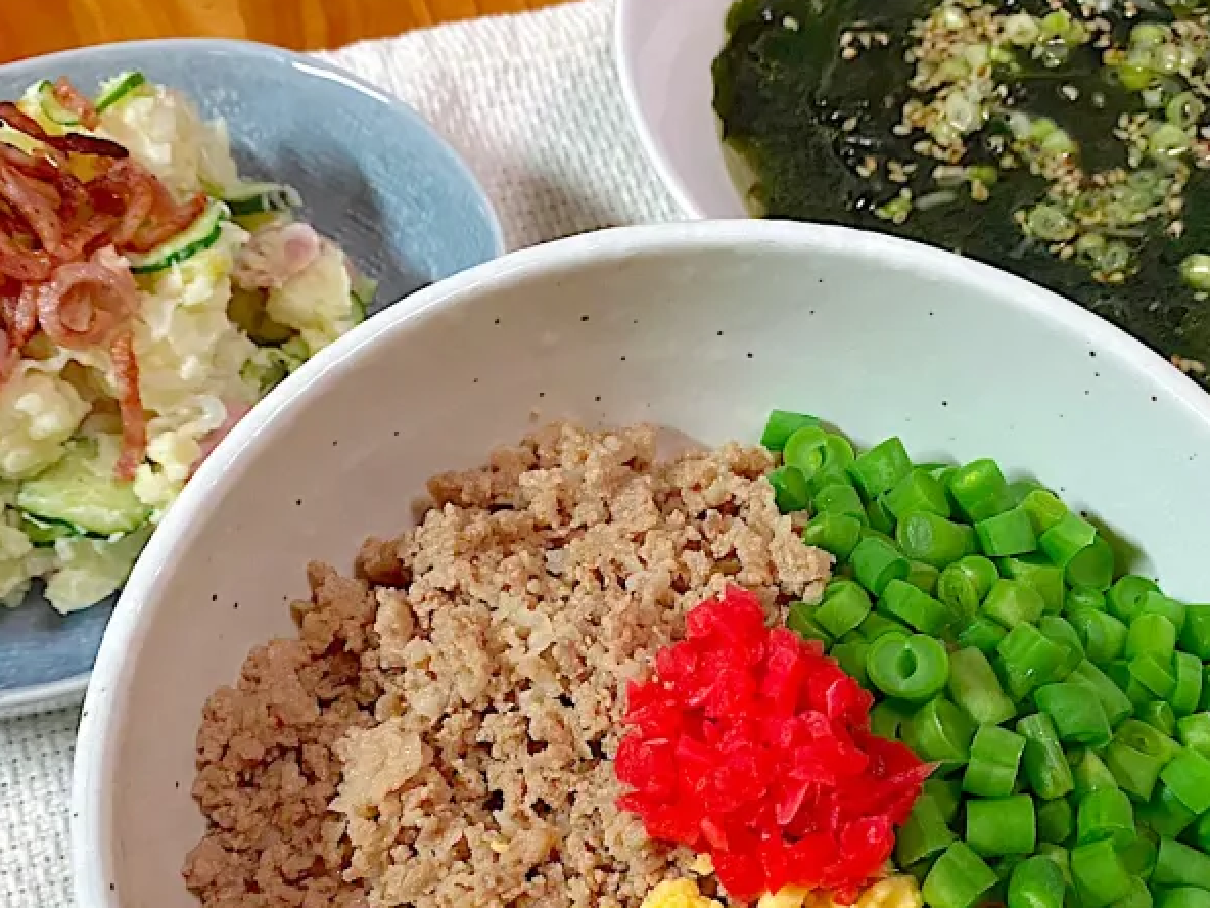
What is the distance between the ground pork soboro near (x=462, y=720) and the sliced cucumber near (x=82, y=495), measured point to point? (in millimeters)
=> 88 mm
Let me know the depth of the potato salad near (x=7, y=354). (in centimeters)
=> 35.3 cm
